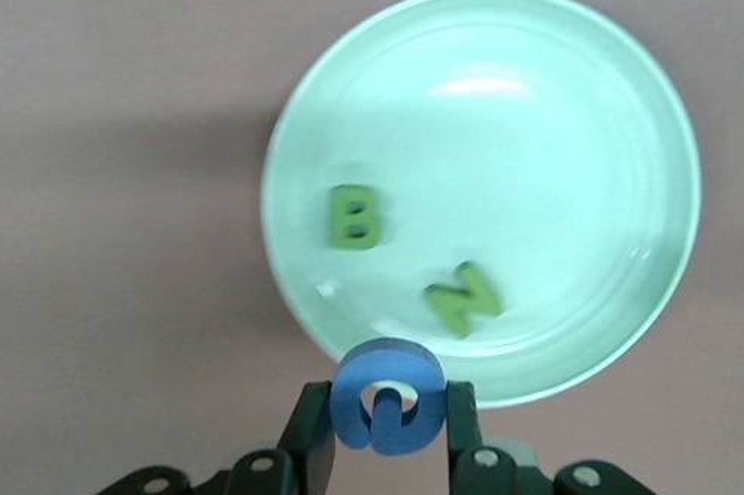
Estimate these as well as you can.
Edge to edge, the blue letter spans 1.2 inches.
